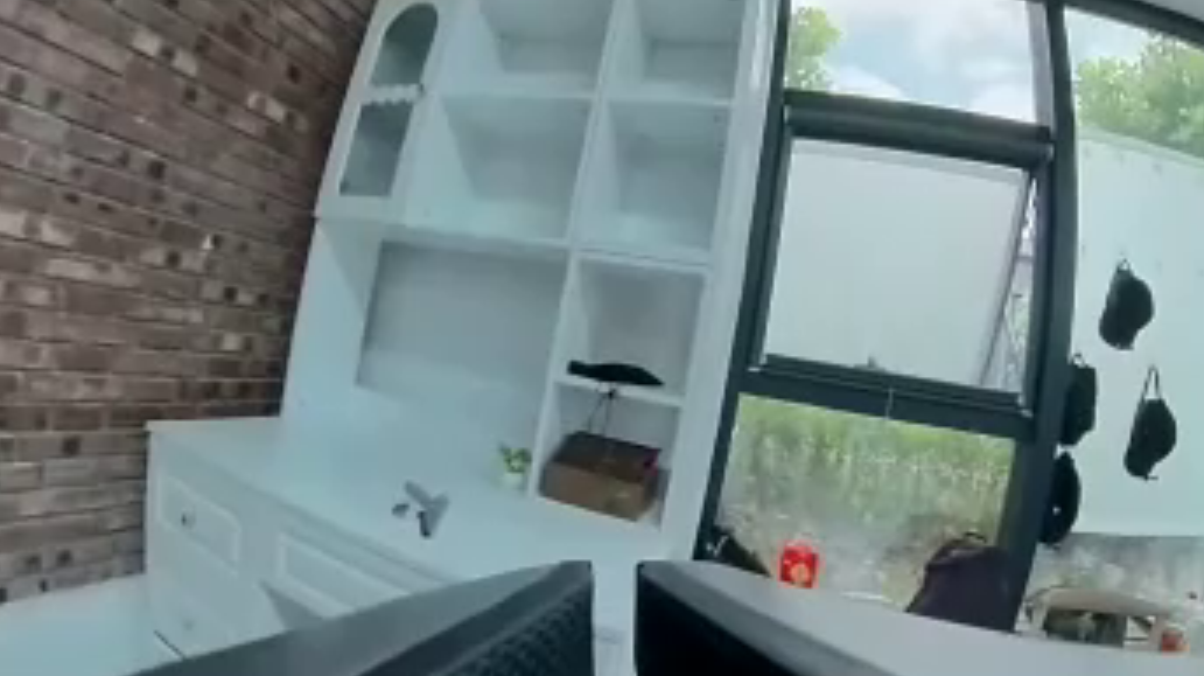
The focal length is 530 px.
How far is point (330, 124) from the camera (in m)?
1.32
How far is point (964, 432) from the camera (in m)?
1.37
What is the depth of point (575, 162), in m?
1.31
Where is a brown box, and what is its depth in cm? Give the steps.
Pixel: (596, 474)
Edge pixels: (550, 459), (658, 489)
Apparent span = √((658 − 550)² + (489 − 459)²) = 112 px
Real span ≈ 21.1 cm
Depth = focal length × real span / apparent span = 530 × 21.1 / 112 = 99.8 cm
